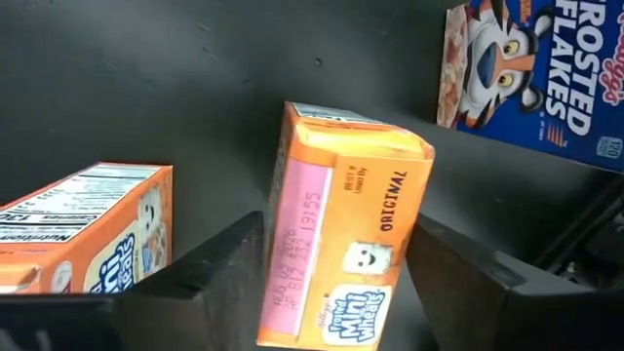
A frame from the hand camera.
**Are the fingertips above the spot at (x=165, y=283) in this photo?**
yes

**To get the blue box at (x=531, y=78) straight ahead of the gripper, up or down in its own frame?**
up

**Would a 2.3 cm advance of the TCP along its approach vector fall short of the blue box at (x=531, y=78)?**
yes

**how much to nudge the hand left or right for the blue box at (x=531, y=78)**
right 85 mm

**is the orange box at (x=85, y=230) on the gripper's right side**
no

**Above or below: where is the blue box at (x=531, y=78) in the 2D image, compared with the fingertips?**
above

